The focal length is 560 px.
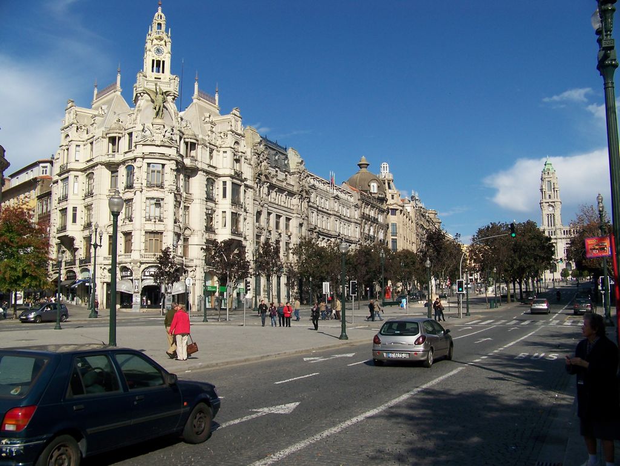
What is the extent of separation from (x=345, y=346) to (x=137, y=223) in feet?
131

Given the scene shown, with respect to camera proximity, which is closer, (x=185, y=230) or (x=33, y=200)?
(x=185, y=230)

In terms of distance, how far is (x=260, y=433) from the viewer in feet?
27.6

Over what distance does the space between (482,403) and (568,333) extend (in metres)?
21.7

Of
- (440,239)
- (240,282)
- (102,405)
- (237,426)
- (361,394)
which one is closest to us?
(102,405)

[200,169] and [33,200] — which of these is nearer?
[200,169]

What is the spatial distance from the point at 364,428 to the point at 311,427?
2.73 feet

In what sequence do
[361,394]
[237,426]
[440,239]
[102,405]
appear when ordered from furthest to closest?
[440,239], [361,394], [237,426], [102,405]

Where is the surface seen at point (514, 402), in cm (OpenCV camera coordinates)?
(411, 339, 1116)

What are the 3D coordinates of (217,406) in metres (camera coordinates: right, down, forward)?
(-1.36, 2.56, 8.19)

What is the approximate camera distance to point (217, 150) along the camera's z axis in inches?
2692

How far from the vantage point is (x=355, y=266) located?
74.3 meters

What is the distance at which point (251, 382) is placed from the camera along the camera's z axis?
13.8 metres

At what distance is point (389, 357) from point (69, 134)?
60781 mm

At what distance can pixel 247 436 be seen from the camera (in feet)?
27.0

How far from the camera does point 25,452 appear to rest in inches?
215

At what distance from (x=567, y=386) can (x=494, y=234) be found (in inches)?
2420

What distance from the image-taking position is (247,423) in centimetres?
912

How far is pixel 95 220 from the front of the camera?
62.1 metres

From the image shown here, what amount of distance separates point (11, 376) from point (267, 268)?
5137cm

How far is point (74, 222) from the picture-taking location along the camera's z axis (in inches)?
2534

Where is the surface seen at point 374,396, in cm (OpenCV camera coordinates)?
(135, 342, 1164)
